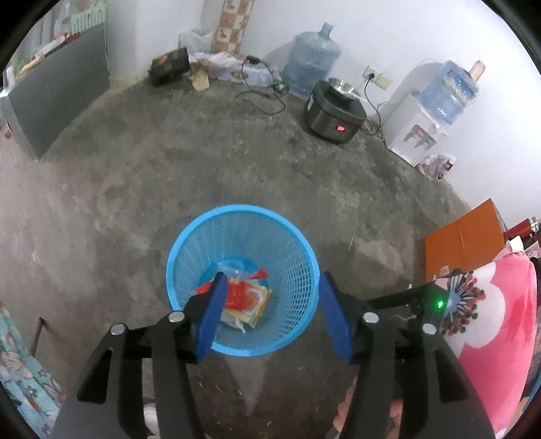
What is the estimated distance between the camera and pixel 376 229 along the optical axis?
759 mm

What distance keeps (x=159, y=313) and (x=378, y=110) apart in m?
1.580

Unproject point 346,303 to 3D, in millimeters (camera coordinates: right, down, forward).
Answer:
(34, 34, 85)

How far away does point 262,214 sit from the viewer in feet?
1.238

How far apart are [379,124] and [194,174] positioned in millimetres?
1257

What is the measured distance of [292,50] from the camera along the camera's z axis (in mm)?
836

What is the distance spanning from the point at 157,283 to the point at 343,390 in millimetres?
621

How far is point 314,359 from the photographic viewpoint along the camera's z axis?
0.490m

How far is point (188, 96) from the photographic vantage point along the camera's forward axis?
778 mm

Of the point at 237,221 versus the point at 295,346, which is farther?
the point at 295,346

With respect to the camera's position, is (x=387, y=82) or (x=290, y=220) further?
(x=387, y=82)

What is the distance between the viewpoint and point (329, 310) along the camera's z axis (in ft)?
0.309

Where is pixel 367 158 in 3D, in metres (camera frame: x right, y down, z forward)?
(0.501, -0.357, 0.950)

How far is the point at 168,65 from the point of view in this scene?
0.683 metres

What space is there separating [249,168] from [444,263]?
899 mm

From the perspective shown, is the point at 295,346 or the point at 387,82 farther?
the point at 387,82

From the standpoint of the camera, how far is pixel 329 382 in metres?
0.468
